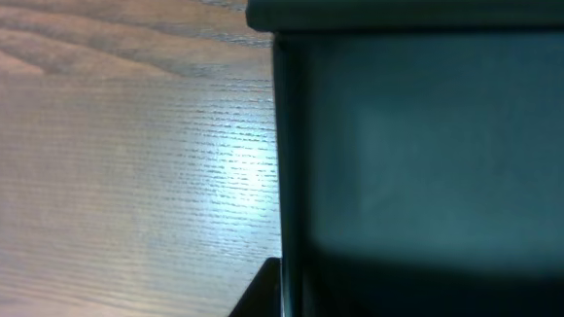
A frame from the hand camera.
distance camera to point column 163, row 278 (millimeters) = 230
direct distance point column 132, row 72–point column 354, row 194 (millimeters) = 137
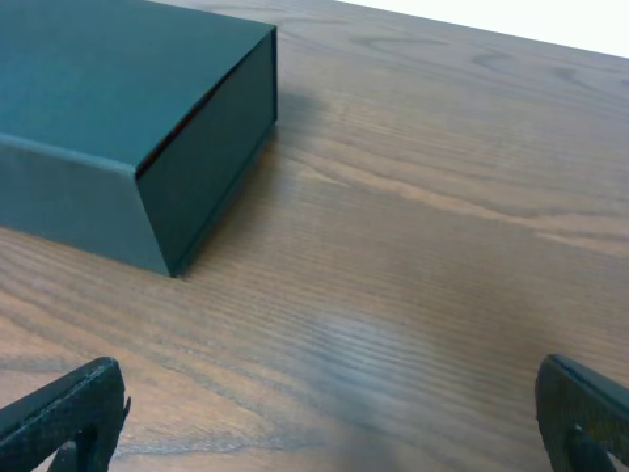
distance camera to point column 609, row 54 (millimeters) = 502
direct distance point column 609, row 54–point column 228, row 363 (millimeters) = 568
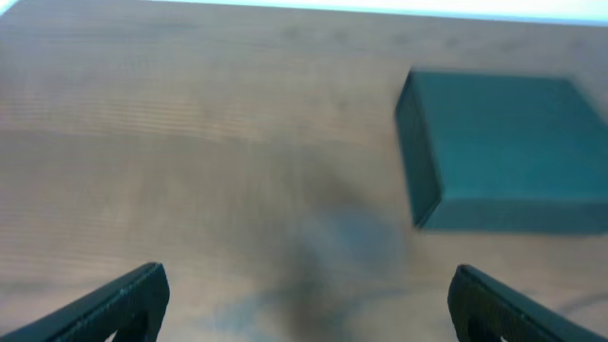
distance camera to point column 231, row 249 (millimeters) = 320
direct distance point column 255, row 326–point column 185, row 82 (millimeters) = 353
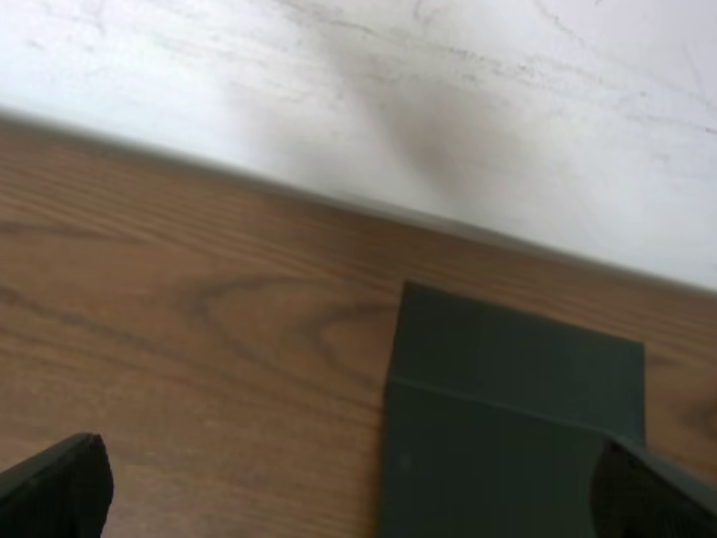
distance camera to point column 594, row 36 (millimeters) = 277
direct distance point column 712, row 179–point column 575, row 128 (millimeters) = 104
